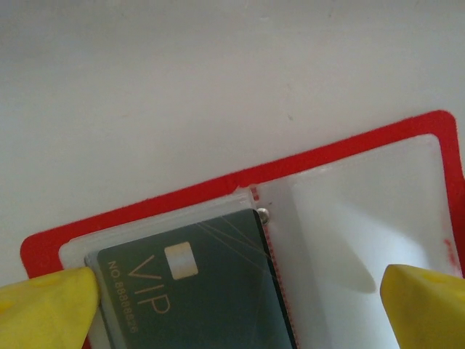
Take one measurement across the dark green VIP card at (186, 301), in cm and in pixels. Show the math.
True span ≈ 5.8 cm
Opposite edges: (106, 324), (275, 277)
Span in the image = √((275 - 106)² + (324 - 277)²) = 175 px
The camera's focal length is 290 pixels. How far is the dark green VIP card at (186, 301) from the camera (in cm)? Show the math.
Distance = focal length × true span / span in the image = 290 × 5.8 / 175 = 9.6 cm
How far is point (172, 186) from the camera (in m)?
0.098
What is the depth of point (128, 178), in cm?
9.6
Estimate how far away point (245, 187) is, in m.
0.100
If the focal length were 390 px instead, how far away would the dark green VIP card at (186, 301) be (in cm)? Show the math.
Distance = focal length × true span / span in the image = 390 × 5.8 / 175 = 12.9 cm
